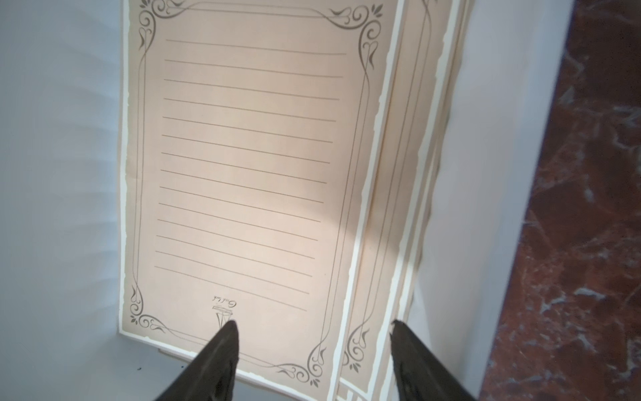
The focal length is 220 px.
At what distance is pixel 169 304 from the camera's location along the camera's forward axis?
0.182 m

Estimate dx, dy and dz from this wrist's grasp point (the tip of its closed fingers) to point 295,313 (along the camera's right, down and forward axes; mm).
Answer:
(-13, 24, 65)

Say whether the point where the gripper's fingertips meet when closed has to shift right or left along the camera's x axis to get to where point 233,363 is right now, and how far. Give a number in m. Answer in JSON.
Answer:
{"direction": "left", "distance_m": 0.032}

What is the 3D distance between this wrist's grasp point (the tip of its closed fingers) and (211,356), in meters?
0.040

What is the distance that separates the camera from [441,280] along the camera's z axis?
0.097m

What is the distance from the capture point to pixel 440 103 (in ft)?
0.374

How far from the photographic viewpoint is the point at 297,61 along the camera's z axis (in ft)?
0.460

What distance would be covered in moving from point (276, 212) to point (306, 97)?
73mm

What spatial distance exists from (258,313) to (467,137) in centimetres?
16.3

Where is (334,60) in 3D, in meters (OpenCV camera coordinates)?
(0.013, -0.079, 0.136)

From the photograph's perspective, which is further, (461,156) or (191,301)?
(191,301)

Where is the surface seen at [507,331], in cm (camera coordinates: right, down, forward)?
(12.3, 7.6, 14.2)

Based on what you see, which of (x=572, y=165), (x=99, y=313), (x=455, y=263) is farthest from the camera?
(x=99, y=313)

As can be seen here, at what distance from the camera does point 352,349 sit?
0.154 m

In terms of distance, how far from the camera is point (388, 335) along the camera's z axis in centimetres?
14.2

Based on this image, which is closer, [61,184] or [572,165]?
[572,165]

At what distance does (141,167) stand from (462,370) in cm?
22.1

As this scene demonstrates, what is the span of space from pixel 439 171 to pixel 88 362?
0.902ft

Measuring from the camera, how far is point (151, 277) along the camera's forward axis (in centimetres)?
18.2

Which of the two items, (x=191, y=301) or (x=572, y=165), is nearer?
(x=572, y=165)

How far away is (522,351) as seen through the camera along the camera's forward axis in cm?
14.2

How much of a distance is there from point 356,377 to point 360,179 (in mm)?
126

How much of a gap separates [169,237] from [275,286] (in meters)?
0.091

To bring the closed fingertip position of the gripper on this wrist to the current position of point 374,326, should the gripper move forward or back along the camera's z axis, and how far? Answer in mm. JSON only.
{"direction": "forward", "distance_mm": 52}

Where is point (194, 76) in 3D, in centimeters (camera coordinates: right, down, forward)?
(-8.2, -8.0, 15.5)

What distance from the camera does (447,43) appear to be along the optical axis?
4.44 inches

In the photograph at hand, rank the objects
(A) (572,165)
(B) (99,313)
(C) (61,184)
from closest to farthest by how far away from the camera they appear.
(A) (572,165)
(C) (61,184)
(B) (99,313)
